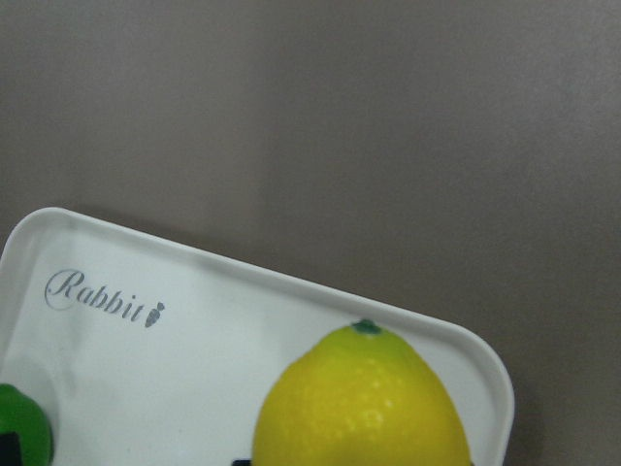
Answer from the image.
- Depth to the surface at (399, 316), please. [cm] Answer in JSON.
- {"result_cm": 22.1}
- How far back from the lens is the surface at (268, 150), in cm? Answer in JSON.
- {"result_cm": 26.3}
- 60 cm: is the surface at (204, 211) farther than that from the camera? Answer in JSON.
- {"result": false}
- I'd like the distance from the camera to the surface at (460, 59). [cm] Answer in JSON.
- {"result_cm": 24.1}
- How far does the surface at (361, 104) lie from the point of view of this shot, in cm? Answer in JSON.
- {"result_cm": 25.2}
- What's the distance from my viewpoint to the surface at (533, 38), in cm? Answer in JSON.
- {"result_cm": 23.3}
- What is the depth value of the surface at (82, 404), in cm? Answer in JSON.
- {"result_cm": 26.9}
